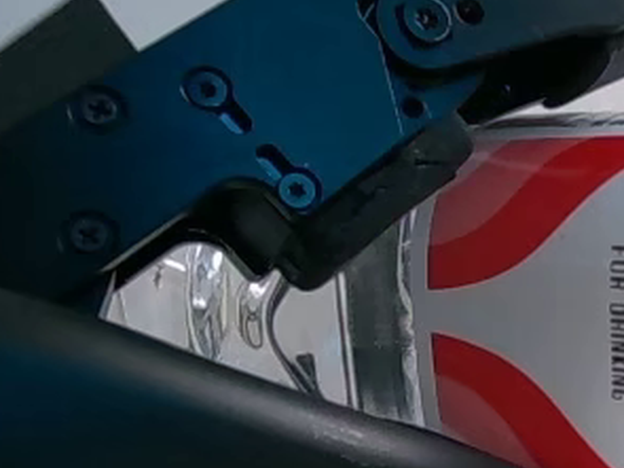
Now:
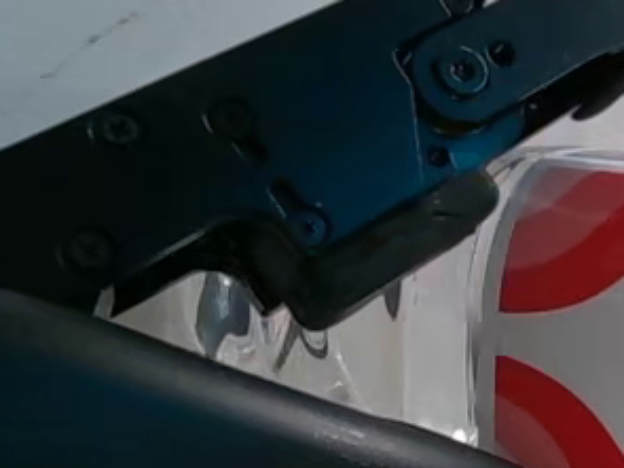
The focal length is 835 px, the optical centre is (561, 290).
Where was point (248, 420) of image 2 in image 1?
on the gripper
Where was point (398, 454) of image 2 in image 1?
on the gripper
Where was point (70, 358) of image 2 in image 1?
on the gripper
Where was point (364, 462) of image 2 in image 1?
on the gripper
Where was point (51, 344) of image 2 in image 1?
on the gripper
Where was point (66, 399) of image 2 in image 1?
on the gripper
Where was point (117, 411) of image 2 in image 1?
on the gripper
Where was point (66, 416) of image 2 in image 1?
on the gripper
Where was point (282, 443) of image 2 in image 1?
on the gripper
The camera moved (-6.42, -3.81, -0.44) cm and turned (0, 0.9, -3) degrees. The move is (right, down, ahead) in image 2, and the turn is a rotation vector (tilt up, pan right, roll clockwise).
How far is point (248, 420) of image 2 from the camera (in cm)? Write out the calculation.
Same point in image 1: it moves with the camera, so can't triangulate
Depth: about 6.0 cm
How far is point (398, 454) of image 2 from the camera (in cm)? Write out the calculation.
Same point in image 1: it moves with the camera, so can't triangulate
Depth: about 6.8 cm
